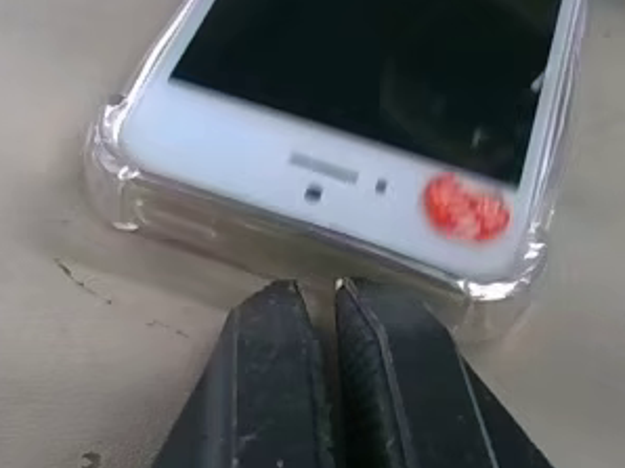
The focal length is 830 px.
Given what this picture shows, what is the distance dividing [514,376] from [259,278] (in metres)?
0.035

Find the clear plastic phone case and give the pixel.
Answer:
(126, 173)

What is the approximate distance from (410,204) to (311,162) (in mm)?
14

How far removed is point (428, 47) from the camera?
0.408 ft

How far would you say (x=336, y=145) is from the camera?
11.0cm

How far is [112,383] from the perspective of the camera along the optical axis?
94 millimetres

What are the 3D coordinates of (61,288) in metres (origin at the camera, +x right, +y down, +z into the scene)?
(-0.031, 0.007, 0.101)

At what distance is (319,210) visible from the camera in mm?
103

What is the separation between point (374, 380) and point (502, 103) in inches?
2.23

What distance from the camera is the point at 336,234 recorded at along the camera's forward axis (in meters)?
0.102

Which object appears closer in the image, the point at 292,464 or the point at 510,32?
the point at 292,464

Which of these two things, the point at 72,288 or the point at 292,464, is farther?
the point at 72,288

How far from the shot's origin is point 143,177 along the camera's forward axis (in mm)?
105

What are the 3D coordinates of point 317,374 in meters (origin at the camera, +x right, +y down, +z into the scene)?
(0.000, 0.014, 0.079)

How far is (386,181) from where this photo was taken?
108mm

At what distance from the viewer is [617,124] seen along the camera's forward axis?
0.434 ft

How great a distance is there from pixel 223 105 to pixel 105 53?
28mm
